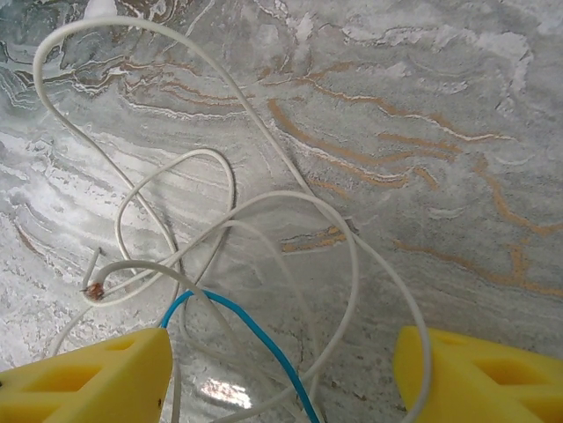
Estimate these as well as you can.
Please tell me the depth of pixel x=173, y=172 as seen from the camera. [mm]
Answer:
Its depth is about 129 mm.
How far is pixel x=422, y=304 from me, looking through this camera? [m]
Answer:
Maybe 0.092 m.
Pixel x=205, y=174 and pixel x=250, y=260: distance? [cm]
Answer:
Looks like 3.5 cm.
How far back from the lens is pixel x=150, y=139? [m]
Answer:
0.135 m.
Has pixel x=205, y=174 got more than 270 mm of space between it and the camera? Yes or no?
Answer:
No
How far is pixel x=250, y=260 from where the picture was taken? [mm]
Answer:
113 mm from the camera.
